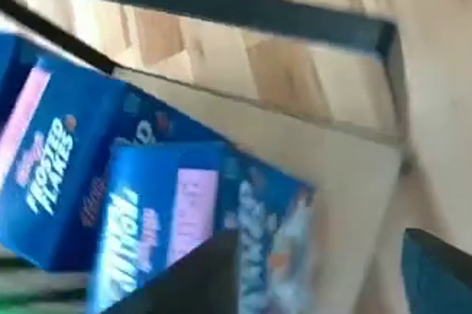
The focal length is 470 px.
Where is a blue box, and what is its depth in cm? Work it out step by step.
Position in the image: (81, 113)
Edge pixels: (35, 264), (133, 87)
Size in pixels = √((133 - 35)² + (264 - 87)²) = 202 px
Actual size ≈ 6.8 cm
Depth = focal length × actual size / size in pixels = 470 × 6.8 / 202 = 15.8 cm
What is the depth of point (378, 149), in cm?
24.9
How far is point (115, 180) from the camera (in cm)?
14.9
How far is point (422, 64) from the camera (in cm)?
29.4
